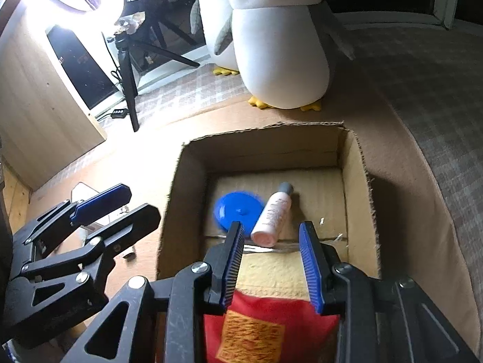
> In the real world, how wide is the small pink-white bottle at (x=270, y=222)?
0.022 m
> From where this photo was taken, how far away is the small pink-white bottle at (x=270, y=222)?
0.179 m
